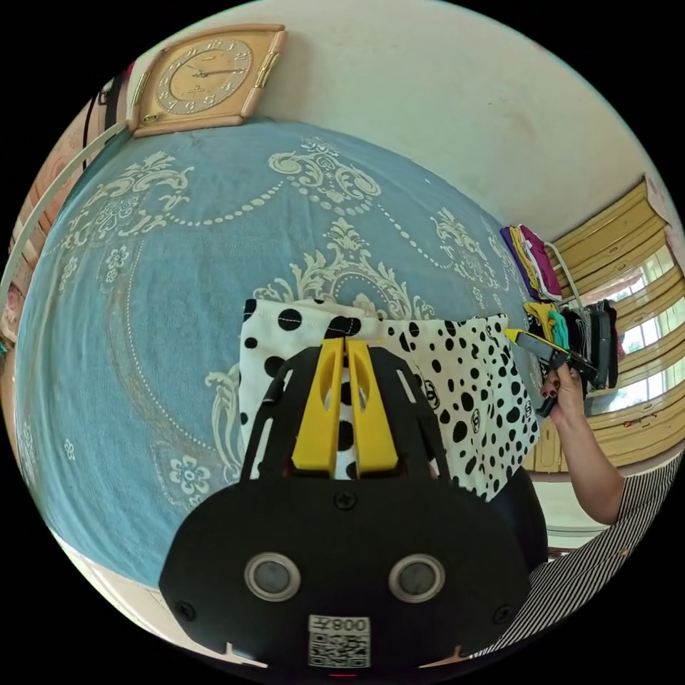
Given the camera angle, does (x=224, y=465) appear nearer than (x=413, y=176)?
Yes

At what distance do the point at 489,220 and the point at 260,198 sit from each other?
1199mm

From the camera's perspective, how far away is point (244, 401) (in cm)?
17.2

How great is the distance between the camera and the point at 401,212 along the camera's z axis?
41.1cm

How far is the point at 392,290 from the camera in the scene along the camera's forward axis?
321 millimetres

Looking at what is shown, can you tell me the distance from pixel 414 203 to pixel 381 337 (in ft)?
1.521

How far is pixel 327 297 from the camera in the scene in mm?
267

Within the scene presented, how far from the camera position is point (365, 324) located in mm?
239

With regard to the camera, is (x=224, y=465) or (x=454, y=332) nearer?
(x=224, y=465)

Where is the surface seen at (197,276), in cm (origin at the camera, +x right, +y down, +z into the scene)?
(-18.4, -9.0, 19.9)

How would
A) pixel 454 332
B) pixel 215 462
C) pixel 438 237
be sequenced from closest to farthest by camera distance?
pixel 215 462
pixel 454 332
pixel 438 237

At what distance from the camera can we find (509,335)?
15.66 inches

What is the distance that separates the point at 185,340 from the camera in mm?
178

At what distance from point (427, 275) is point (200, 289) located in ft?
1.294

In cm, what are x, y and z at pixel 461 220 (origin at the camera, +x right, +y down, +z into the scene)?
(43.3, -47.9, 57.9)

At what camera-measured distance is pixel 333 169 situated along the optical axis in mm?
366

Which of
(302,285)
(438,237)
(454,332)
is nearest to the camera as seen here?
(302,285)

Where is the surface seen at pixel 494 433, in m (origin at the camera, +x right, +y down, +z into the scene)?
(0.315, 0.179, 0.330)

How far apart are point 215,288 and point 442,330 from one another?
0.347m

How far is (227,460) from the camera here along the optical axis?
16.4cm

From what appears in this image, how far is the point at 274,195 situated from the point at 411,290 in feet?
0.984

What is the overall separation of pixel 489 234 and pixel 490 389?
2.695ft

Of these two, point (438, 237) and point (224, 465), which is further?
point (438, 237)
